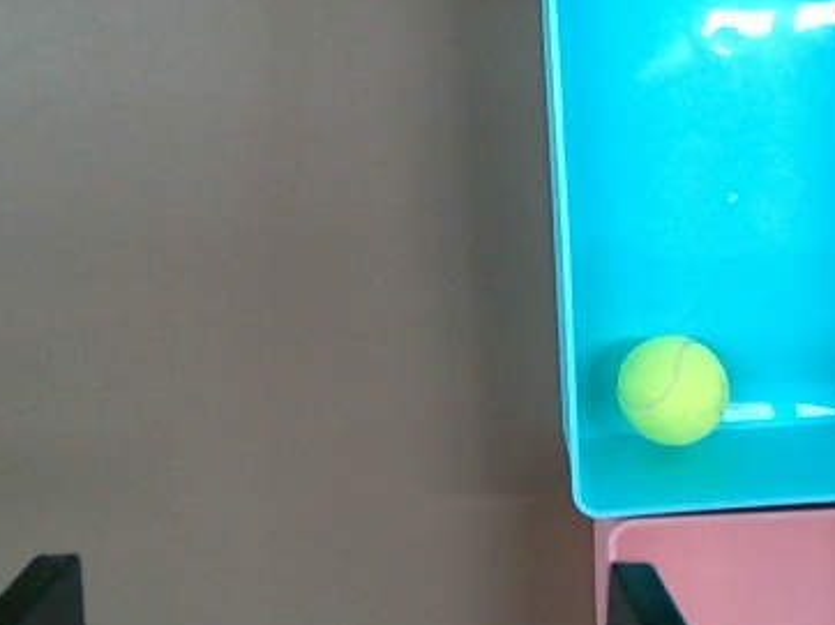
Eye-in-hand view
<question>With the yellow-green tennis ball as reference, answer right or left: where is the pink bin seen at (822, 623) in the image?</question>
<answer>right</answer>
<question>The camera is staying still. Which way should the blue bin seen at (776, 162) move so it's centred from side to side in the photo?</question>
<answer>left</answer>
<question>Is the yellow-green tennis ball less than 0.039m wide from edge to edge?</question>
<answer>no</answer>
